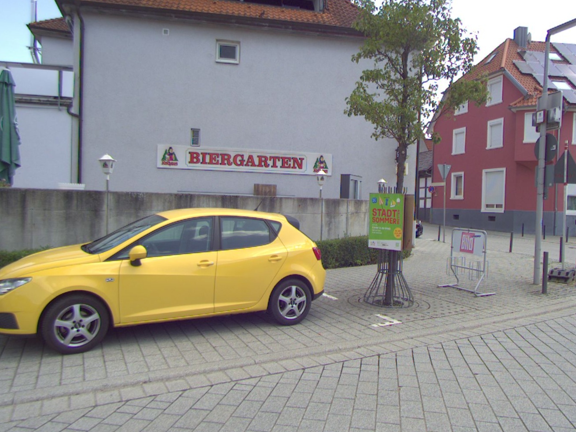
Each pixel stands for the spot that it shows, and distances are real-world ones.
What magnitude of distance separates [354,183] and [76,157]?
896 centimetres

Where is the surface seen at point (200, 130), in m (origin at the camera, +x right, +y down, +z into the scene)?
(-2.96, -2.79, 14.95)

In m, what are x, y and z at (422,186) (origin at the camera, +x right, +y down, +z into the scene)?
(11.61, -2.46, 36.70)

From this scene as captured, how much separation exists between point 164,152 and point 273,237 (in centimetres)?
1023

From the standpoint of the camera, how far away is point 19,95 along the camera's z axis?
46.5 ft

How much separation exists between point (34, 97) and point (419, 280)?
1302 centimetres

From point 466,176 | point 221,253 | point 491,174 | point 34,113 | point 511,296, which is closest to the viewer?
point 221,253

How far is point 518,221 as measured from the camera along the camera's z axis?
26499mm

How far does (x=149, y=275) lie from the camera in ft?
15.7

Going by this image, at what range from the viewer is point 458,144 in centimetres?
3187

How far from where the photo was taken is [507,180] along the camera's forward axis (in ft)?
88.9

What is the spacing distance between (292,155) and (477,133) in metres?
19.9

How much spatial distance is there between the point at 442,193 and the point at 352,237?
25003 mm

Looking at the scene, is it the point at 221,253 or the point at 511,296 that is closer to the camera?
the point at 221,253

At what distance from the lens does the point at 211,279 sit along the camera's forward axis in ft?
16.7

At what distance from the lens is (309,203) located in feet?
36.1

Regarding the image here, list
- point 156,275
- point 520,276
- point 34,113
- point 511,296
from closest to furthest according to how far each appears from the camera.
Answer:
1. point 156,275
2. point 511,296
3. point 520,276
4. point 34,113

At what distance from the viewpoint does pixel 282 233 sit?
569 centimetres

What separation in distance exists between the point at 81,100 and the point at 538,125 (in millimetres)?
13326

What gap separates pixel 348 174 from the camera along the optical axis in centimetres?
1290

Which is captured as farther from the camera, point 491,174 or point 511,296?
point 491,174

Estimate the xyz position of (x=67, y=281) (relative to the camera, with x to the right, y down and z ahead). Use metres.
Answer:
(-2.20, 0.63, 4.46)

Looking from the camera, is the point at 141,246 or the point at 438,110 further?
the point at 438,110
